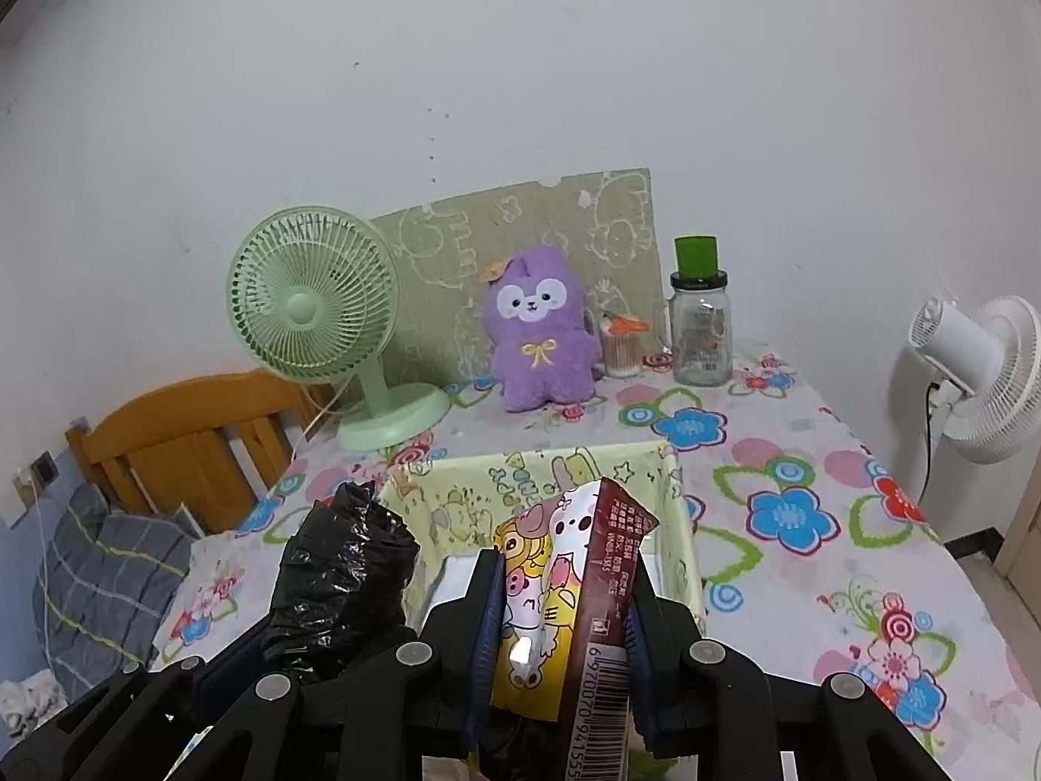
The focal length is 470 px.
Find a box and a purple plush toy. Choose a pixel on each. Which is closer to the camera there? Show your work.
Box: at (683, 525), depth: about 23.6 cm
Purple plush toy: at (539, 340), depth: about 58.3 cm
Comparison: 23.6 < 58.3
Closer: box
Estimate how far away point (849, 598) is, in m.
0.276
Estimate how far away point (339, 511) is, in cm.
12.7
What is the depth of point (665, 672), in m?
0.076
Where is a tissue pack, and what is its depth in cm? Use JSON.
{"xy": [570, 609], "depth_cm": 9.2}
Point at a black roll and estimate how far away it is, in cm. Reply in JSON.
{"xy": [342, 572], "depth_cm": 11.8}
